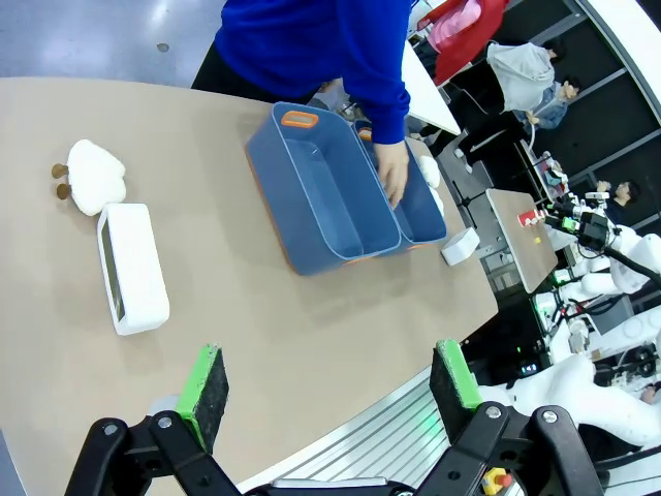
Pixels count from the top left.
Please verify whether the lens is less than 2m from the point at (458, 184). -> no
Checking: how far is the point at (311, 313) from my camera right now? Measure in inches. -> 22.7in
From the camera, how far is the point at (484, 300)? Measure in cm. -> 103.3cm
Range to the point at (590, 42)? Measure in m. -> 3.609m
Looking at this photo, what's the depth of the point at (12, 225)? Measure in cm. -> 31.4cm
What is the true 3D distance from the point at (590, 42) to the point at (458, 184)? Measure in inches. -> 119.2in
